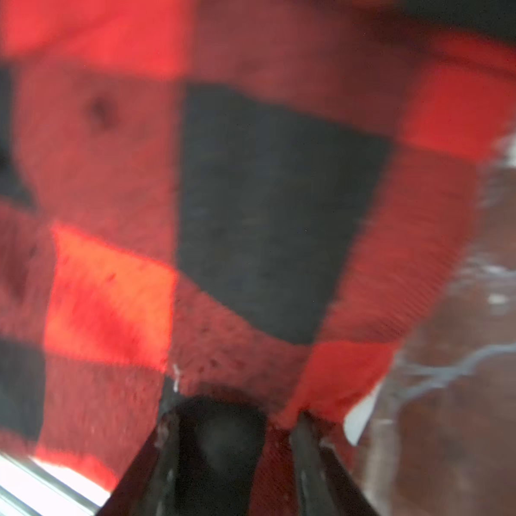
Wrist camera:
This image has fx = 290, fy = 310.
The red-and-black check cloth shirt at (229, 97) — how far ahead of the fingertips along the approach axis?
That'd be 1.5 cm.

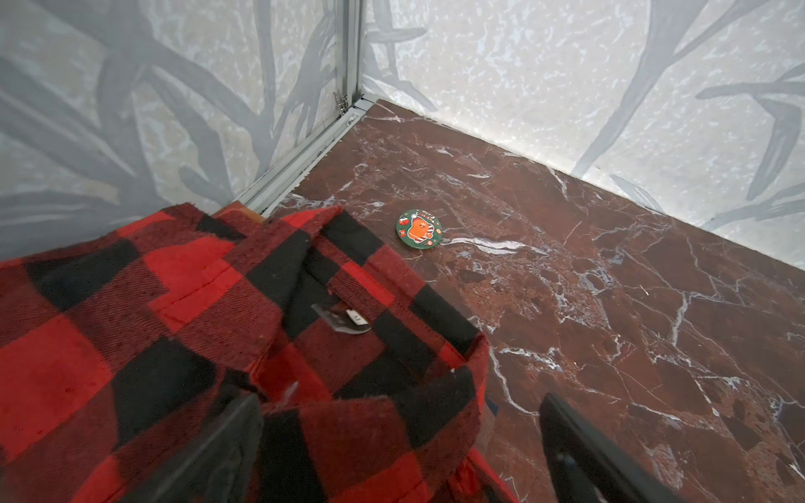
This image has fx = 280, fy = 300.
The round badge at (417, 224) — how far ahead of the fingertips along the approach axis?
That'd be 21.6 cm.

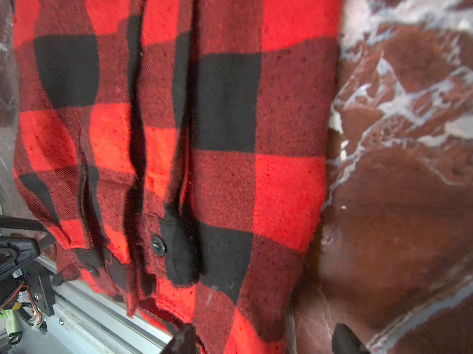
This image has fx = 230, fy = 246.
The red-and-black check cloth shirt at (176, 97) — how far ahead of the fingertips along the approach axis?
That'd be 6.0 cm.

